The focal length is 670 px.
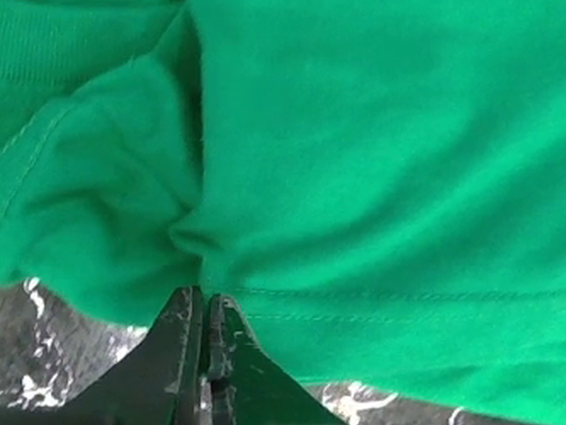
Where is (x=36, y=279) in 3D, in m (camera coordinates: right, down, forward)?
(-0.063, 0.017, 0.164)

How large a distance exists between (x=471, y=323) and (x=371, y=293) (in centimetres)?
3.1

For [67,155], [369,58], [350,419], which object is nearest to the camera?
[350,419]

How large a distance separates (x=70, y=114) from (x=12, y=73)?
0.016 m

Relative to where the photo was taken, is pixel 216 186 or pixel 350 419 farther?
pixel 216 186

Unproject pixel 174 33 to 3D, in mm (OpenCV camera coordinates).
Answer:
(-25, -40, 147)

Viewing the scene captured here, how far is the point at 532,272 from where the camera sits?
0.182m

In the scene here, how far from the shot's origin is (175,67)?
0.487ft

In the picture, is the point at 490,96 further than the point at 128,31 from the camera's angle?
Yes

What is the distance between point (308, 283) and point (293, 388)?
7.3 cm

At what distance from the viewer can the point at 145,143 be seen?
147 mm

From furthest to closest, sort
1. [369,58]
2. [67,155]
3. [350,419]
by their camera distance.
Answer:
[369,58], [67,155], [350,419]

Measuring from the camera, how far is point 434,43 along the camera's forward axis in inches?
6.44

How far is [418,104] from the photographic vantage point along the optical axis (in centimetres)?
16.4

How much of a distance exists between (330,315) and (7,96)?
3.66 inches

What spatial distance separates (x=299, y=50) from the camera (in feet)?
0.502

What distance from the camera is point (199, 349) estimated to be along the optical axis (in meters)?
0.120

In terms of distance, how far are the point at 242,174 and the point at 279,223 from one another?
0.015m

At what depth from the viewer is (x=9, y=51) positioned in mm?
136

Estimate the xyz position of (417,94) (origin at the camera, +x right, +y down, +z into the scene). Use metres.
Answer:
(0.032, -0.028, 0.163)

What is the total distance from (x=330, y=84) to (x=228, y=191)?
3.4 centimetres

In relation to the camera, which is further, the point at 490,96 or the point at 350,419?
the point at 490,96

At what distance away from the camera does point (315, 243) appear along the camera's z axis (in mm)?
163
